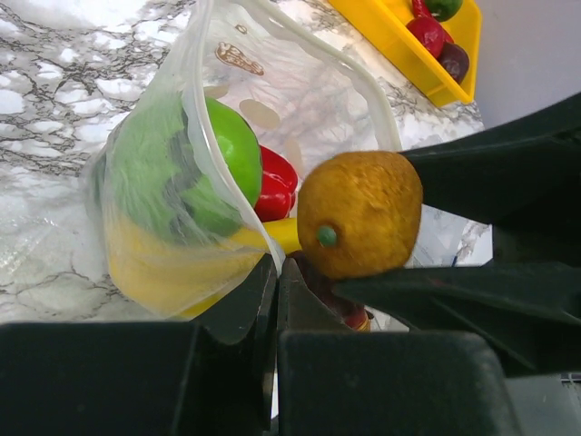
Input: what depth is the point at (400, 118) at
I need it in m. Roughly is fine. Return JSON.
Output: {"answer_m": 0.60}
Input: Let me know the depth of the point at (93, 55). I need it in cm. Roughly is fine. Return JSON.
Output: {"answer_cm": 33}
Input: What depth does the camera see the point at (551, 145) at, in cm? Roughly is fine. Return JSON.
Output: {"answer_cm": 13}
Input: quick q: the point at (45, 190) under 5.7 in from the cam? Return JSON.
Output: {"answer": false}
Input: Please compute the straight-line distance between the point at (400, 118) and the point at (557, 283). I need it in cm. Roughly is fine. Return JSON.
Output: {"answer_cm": 54}
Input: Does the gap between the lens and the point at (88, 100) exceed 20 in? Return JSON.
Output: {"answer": false}
